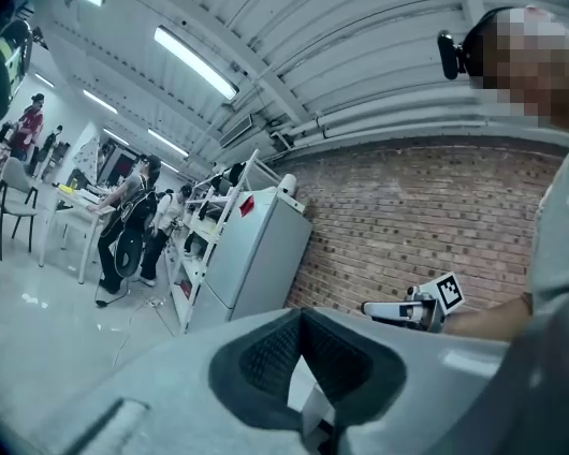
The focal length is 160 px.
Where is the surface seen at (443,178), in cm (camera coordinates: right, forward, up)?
(116.6, 84.7, 37.8)

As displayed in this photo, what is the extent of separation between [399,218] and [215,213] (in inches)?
100.39

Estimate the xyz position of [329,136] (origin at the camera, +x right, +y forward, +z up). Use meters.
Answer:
(0.466, 1.591, 0.995)

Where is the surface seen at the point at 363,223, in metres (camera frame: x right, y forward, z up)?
(0.627, 1.197, 0.033)

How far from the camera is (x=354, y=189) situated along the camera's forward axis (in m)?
1.38

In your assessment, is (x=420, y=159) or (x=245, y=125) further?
(x=245, y=125)

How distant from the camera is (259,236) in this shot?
1.06 metres

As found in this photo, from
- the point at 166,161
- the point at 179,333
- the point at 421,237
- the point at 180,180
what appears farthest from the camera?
the point at 180,180

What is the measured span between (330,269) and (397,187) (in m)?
0.87

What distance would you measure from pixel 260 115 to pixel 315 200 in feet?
5.46

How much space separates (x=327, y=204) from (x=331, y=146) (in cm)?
85.4

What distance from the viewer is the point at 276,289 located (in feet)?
4.06

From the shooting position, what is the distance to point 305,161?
6.809 ft

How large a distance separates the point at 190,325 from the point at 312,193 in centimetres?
177.5

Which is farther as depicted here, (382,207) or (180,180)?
(180,180)

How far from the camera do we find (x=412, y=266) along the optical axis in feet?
2.73

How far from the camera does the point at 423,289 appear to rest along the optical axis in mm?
249

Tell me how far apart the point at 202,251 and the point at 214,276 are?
56.32 inches

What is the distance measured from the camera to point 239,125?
2216 millimetres

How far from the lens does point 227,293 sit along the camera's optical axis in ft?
3.38

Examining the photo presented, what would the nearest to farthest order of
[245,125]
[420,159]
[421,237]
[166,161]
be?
[421,237]
[420,159]
[245,125]
[166,161]

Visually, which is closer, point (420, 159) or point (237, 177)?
point (420, 159)

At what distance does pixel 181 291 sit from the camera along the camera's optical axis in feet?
6.24
